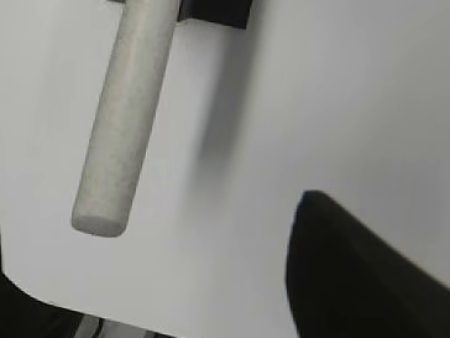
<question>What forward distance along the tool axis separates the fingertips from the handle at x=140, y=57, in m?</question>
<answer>approximately 0.078 meters</answer>
